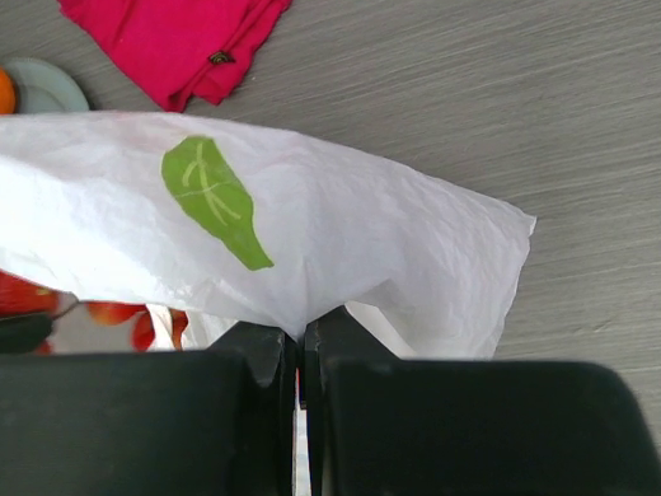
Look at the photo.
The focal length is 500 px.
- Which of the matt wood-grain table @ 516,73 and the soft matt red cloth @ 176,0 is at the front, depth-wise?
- The matt wood-grain table
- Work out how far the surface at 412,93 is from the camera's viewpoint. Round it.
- About 40 cm
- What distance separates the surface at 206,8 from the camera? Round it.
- About 43 cm
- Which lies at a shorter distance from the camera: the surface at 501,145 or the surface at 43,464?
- The surface at 43,464
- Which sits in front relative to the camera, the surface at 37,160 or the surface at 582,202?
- The surface at 37,160
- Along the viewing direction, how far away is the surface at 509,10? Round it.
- About 38 cm
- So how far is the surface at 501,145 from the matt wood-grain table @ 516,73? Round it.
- About 6 cm
